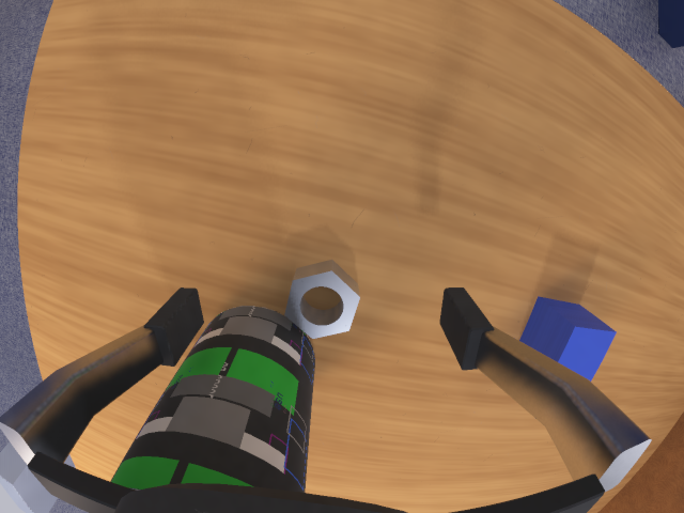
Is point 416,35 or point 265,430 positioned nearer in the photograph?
point 265,430

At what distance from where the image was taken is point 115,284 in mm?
167

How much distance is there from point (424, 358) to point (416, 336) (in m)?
0.017

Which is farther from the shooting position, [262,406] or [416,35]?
[416,35]

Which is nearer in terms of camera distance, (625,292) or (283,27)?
(283,27)

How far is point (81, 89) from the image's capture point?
131mm

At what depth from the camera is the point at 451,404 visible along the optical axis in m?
0.196

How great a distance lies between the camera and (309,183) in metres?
0.153

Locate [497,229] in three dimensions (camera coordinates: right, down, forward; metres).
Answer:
(0.082, -0.014, 0.161)

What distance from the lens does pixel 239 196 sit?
0.505ft

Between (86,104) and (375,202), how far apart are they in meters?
0.173

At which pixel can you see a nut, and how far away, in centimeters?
(316,316), 16.4 centimeters

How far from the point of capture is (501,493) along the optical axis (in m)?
0.240

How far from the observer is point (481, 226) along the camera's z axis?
16.1 cm

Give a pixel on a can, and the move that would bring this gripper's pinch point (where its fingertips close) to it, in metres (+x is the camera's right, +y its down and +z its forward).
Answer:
(231, 409), offset (-0.026, 0.029, -0.035)

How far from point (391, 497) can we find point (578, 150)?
29.3 centimetres

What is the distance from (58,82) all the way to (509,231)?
27.8 cm

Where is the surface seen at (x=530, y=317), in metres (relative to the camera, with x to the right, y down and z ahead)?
(0.114, 0.037, 0.177)

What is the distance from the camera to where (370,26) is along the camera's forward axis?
13.0 centimetres

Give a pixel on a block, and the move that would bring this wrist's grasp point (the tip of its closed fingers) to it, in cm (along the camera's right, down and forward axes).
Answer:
(568, 335), offset (12.6, 2.0, 1.0)
